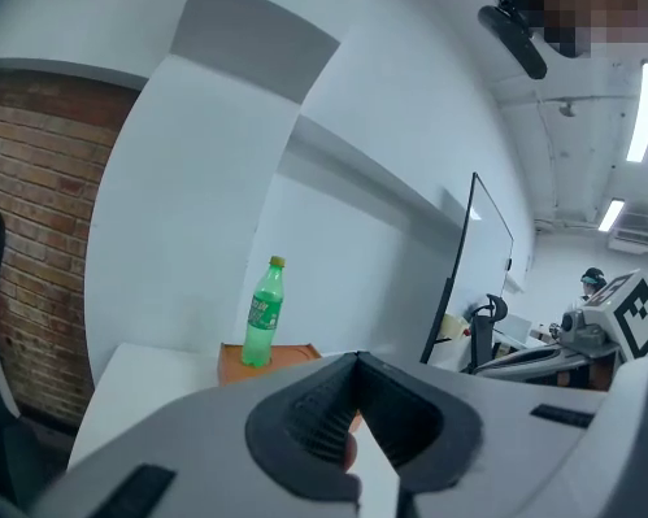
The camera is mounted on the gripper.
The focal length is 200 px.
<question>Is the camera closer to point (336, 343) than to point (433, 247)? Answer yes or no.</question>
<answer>yes</answer>
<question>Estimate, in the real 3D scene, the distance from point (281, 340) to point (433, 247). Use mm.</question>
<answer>1056</answer>
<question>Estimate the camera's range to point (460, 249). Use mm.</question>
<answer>791</answer>
